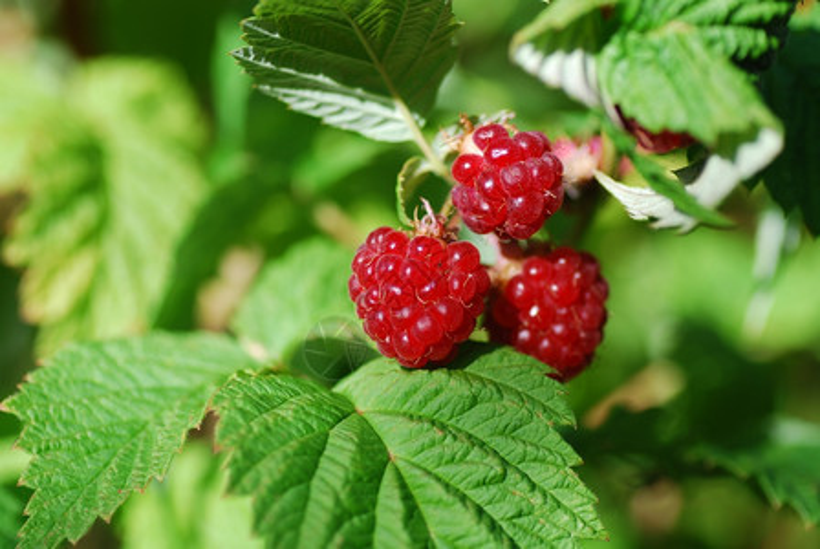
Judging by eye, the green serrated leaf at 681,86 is 16.0cm from the camera.
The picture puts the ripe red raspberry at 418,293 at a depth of 16.9cm.
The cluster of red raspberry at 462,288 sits 16.8cm from the camera.
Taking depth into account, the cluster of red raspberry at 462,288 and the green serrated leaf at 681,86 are 3.8cm apart.
